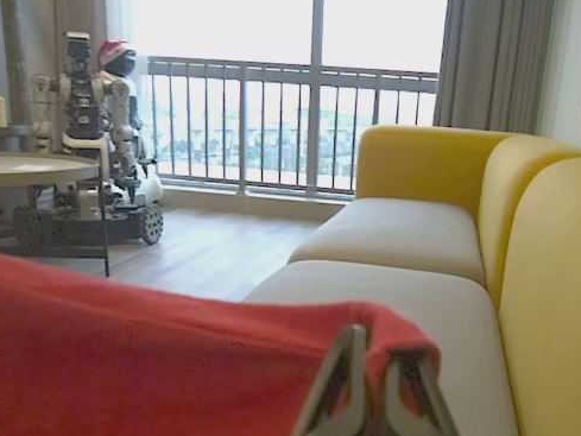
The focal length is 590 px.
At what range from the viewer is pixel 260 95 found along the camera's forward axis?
395.5 cm

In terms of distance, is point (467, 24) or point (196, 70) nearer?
point (467, 24)

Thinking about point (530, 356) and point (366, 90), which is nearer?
point (530, 356)

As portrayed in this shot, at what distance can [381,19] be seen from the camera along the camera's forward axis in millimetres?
3684

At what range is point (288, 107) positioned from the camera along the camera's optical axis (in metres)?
3.920

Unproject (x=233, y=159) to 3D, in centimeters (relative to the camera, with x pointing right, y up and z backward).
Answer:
(-36.7, 37.7, -405.7)

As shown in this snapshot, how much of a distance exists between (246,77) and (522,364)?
3289 mm

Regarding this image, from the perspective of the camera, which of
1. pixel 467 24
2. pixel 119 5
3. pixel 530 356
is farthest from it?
pixel 119 5

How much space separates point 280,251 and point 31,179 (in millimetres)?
1214

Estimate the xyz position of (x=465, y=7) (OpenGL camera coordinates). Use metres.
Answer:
(0.996, 1.191, -3.380)

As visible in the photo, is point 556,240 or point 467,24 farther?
point 467,24

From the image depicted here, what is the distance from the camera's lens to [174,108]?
13.465 feet

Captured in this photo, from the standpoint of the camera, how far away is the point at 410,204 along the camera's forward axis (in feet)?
7.674

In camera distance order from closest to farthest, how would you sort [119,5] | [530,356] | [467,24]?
[530,356], [467,24], [119,5]

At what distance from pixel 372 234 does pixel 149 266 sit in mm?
1280

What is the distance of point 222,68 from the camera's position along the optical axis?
3995 mm

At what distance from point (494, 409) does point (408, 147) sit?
2.058 m

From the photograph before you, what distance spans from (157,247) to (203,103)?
1.341m

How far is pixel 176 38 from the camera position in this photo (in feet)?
13.304

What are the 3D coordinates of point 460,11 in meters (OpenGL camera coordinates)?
(0.971, 1.173, -3.388)

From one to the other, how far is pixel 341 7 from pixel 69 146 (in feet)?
6.090

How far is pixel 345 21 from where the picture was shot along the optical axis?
148.14 inches

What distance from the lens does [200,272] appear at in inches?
104.18
